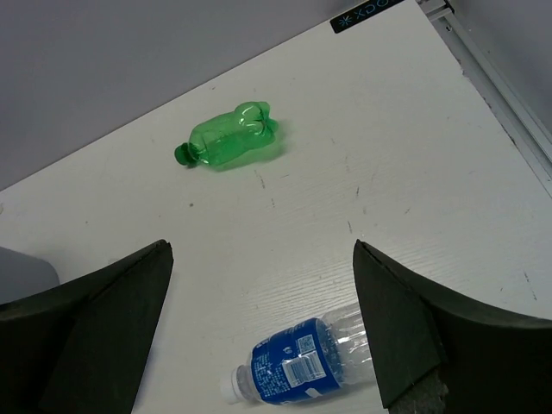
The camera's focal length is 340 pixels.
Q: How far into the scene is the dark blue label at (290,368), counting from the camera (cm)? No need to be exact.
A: 29
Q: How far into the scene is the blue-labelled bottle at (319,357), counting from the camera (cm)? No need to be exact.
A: 29
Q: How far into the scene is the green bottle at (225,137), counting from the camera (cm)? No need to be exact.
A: 44
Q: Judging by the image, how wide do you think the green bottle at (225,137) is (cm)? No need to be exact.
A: 6
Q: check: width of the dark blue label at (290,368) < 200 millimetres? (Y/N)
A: Y
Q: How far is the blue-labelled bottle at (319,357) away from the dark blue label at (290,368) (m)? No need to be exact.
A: 0.03
